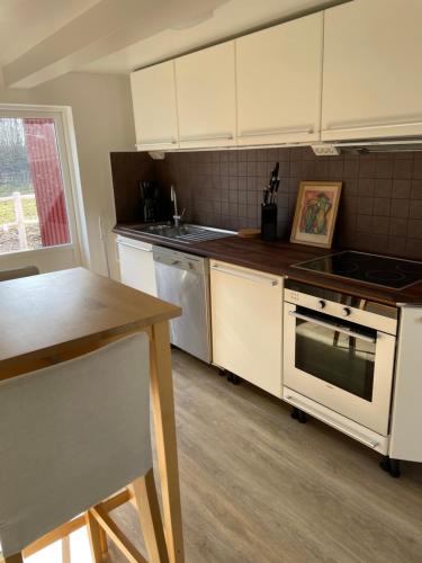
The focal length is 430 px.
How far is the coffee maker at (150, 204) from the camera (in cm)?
394.7
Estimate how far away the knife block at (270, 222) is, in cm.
285.0
